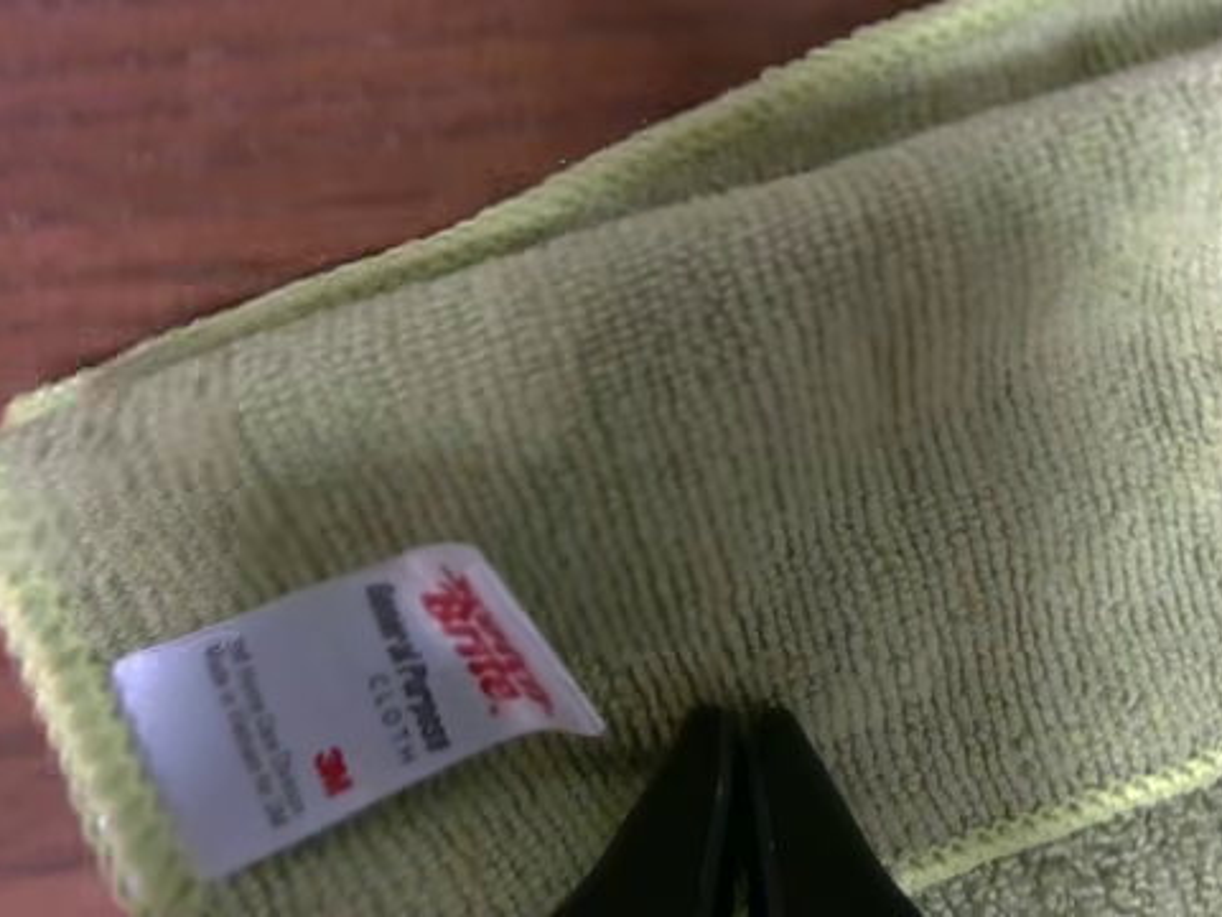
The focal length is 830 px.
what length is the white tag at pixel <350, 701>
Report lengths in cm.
about 4.1 cm
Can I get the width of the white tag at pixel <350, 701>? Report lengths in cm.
about 2.3 cm
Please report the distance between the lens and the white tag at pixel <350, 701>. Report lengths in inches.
about 3.3 in
